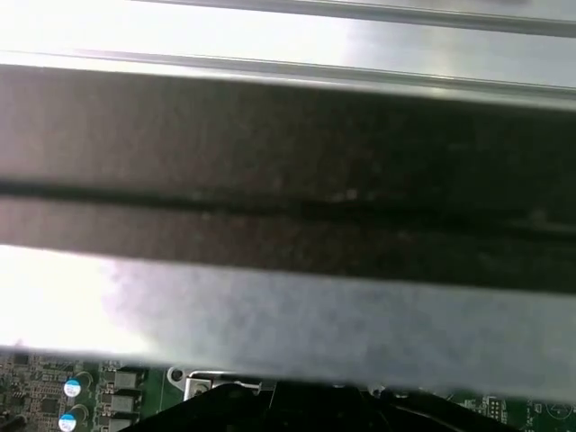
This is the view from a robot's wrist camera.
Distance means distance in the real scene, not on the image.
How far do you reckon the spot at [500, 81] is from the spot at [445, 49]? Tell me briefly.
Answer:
Looks like 1.4 in.
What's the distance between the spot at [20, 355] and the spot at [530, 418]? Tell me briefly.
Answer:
Best guess: 9.6 in.
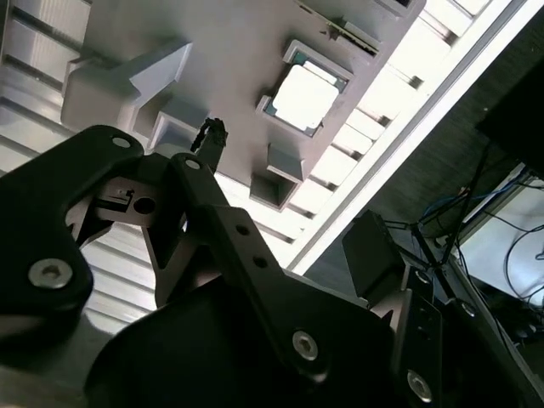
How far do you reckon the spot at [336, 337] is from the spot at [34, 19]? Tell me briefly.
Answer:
Looks like 12.8 in.
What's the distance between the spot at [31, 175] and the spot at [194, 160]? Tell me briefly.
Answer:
Best guess: 2.0 in.
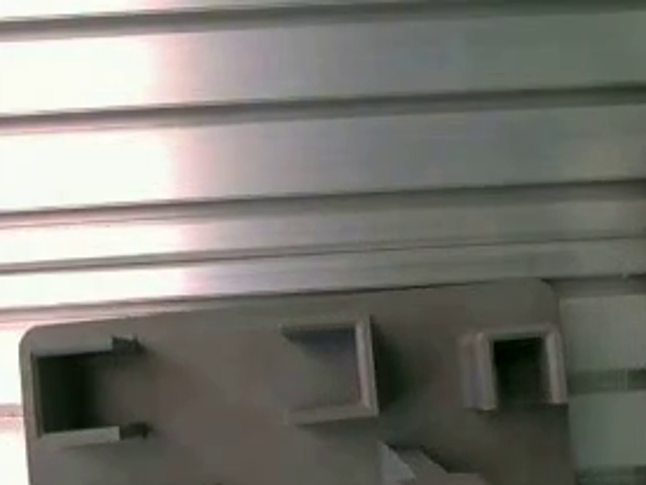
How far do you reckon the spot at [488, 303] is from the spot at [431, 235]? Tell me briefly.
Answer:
Looks like 1.4 in.
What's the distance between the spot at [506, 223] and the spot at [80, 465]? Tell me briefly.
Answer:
Best guess: 7.9 in.
